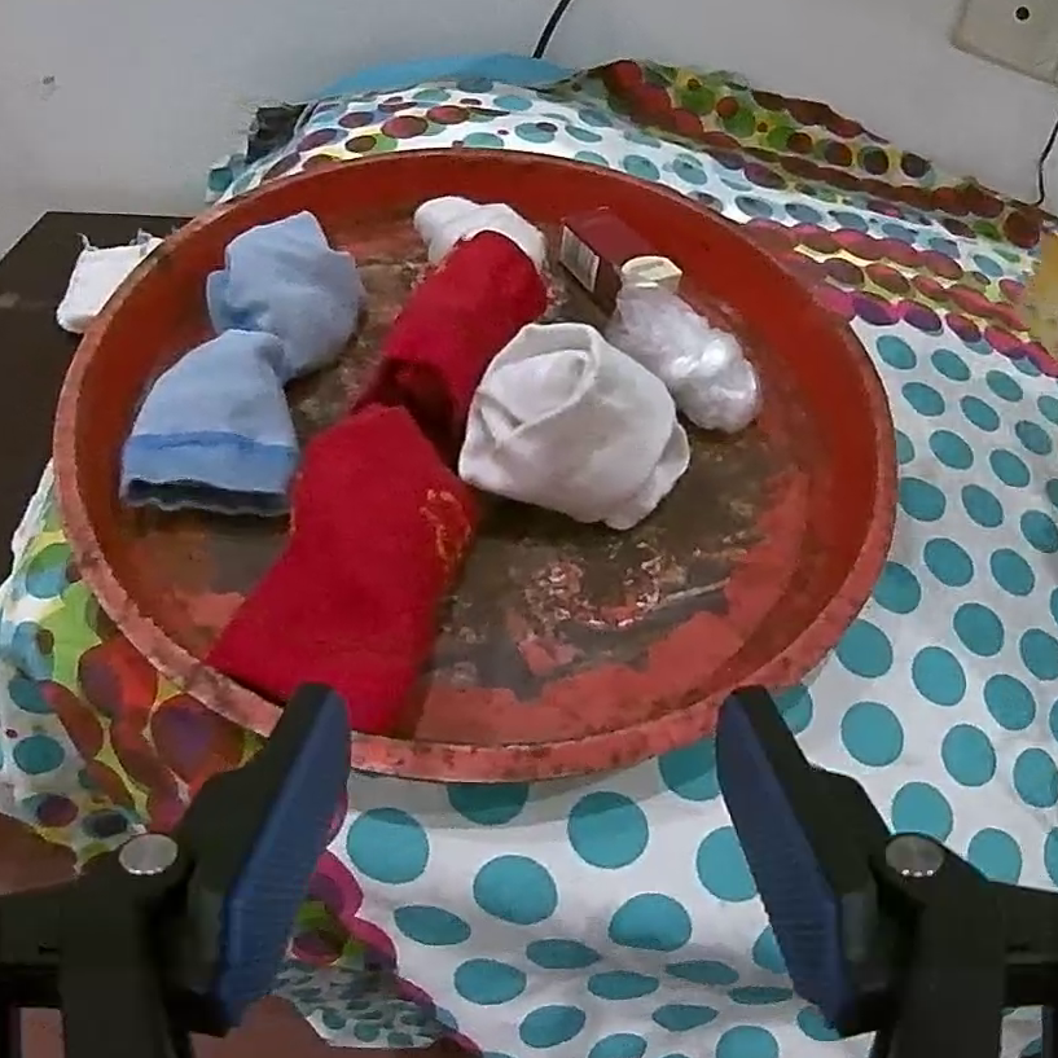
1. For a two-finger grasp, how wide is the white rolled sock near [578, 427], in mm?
Around 59mm
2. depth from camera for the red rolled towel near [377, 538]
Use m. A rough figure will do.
Around 0.22m
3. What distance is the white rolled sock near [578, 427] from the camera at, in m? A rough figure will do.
Around 0.25m
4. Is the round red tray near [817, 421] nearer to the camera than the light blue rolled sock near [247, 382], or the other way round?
The light blue rolled sock
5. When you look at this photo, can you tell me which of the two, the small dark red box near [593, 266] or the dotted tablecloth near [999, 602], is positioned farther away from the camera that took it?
The small dark red box
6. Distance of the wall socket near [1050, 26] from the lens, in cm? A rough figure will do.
Around 40cm
